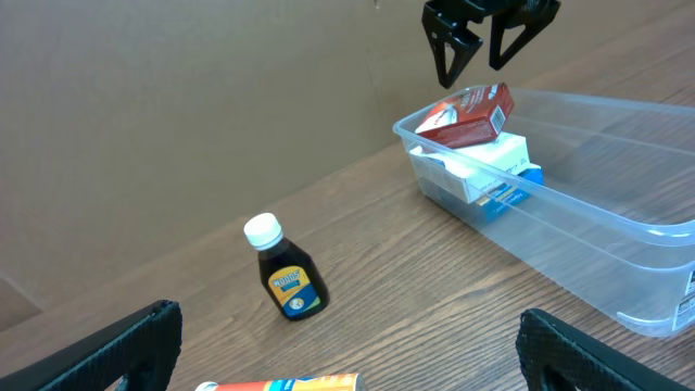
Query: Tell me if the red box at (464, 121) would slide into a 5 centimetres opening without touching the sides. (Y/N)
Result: N
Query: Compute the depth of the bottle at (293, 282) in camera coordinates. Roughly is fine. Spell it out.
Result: thirty-three centimetres
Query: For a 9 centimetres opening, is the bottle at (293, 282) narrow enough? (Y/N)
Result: Y
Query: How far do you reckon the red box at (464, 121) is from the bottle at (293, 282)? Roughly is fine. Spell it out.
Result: twenty-three centimetres
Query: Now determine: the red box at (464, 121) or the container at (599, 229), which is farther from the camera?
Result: the red box
